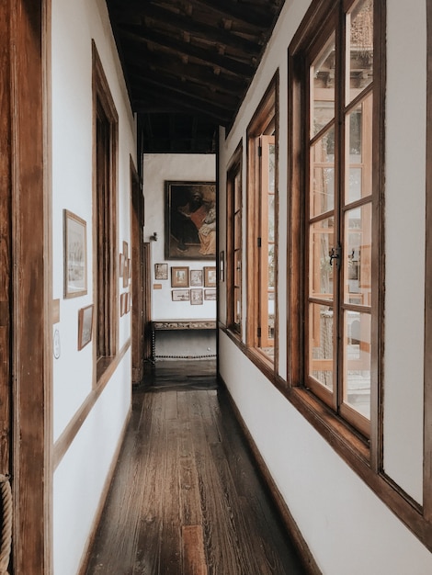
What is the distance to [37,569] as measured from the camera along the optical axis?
1413 mm

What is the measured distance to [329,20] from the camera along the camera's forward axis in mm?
1978

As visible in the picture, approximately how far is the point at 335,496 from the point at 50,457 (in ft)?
3.50

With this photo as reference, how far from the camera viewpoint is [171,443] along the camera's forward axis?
12.3 feet

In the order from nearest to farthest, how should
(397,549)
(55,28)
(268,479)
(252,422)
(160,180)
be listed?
(397,549) → (55,28) → (268,479) → (252,422) → (160,180)

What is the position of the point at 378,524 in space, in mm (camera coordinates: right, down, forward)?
(491, 716, 1349)

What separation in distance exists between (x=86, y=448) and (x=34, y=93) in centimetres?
166

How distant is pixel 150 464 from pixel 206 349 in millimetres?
4641

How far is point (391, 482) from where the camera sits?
125cm

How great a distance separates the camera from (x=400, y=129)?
3.98 feet

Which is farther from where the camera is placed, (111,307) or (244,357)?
(244,357)

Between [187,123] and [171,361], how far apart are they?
3873 mm

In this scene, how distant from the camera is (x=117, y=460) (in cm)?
335

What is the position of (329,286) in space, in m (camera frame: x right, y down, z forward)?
(0.52, -0.01, 2.05)

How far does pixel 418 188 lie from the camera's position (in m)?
1.12

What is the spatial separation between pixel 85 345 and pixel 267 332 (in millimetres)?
1859

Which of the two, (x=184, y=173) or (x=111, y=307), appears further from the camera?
(x=184, y=173)

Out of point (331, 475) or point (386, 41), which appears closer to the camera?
point (386, 41)

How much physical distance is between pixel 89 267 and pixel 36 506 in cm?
121

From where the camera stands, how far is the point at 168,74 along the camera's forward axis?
14.2 feet

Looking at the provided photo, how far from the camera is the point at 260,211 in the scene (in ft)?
12.2

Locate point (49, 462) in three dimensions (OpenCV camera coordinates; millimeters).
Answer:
(-547, 574, 1463)

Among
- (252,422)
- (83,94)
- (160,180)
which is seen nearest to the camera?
(83,94)
